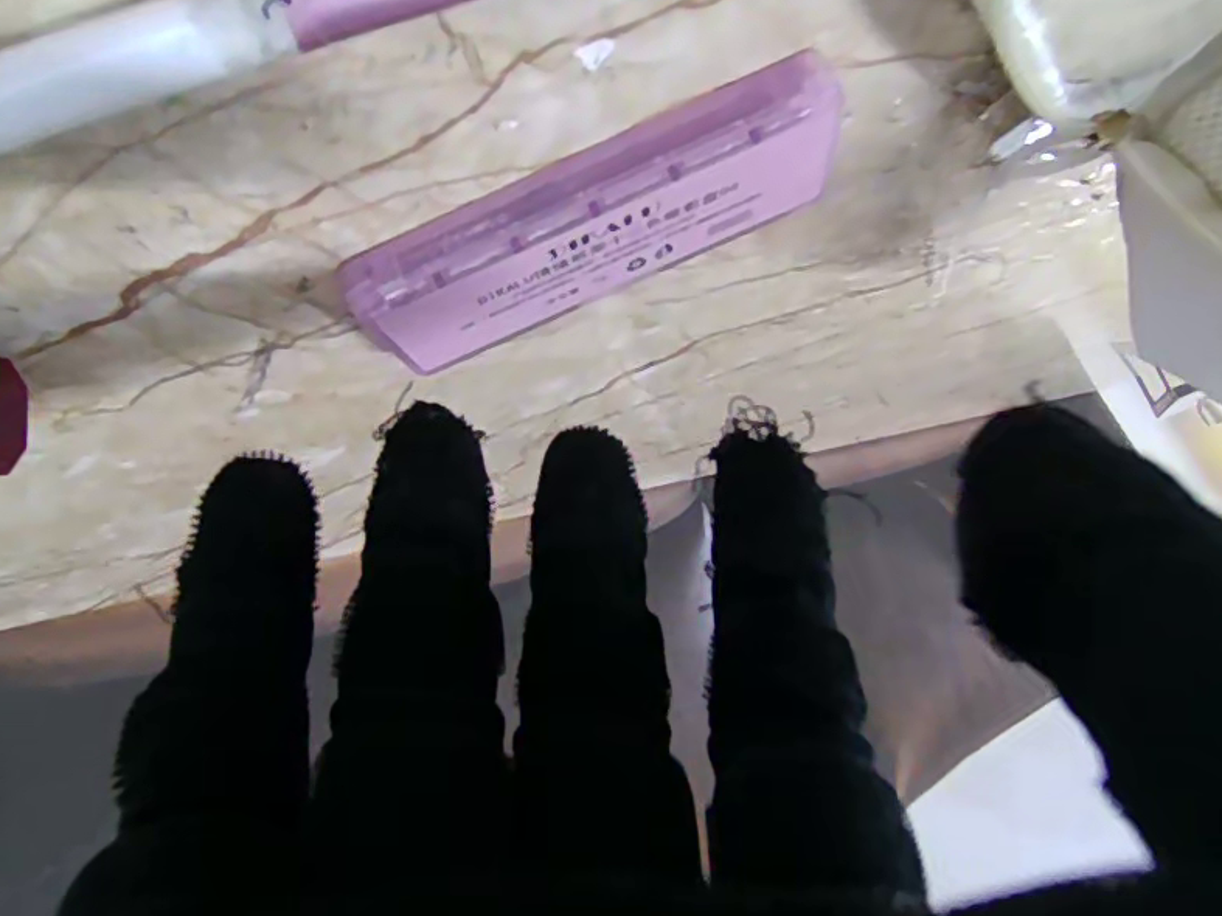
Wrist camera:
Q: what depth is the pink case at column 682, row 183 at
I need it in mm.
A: ~197 mm
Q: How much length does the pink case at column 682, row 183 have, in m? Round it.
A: ~0.12 m
